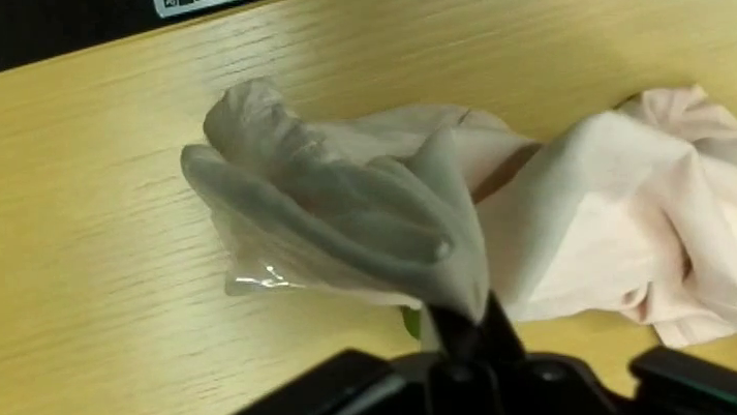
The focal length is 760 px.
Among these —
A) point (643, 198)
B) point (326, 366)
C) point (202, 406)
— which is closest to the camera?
point (326, 366)

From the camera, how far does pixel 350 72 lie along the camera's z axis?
401 mm

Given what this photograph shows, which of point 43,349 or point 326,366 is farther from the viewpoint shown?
point 43,349

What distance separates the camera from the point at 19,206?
1.262 feet

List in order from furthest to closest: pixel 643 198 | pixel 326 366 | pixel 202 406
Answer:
pixel 202 406
pixel 643 198
pixel 326 366

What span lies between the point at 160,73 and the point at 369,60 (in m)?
0.107

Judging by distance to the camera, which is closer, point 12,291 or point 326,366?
point 326,366

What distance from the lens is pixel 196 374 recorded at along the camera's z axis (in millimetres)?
406

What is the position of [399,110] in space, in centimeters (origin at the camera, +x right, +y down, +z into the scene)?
(1.6, -5.0, 39.7)

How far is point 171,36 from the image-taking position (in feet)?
1.267

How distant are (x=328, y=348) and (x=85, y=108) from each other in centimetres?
17.9

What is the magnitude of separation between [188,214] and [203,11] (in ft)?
2.455

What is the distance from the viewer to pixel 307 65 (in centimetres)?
39.8

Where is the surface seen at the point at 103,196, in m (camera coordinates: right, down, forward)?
(-0.138, -0.006, 0.390)

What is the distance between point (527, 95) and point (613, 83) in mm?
48

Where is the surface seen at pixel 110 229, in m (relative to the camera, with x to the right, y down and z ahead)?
(-0.136, 0.011, 0.392)

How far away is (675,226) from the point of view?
36.7 cm

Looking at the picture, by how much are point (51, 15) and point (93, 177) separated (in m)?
0.814

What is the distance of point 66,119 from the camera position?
384 mm

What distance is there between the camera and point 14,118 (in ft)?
1.249

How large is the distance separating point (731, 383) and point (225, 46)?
318 millimetres

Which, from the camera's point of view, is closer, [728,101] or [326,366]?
[326,366]

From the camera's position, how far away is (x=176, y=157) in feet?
1.292
